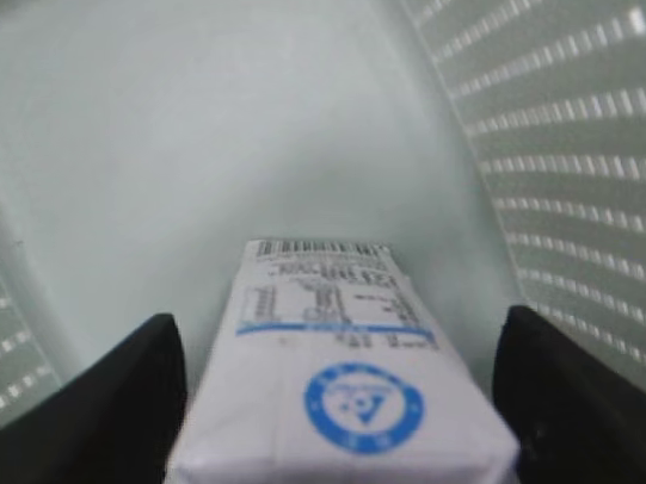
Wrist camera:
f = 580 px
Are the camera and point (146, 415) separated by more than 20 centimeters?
no
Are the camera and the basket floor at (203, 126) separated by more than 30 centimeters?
no
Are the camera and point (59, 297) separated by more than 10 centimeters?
yes
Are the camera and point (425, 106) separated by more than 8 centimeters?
yes
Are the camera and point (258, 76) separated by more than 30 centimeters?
no
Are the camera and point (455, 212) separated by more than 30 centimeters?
no
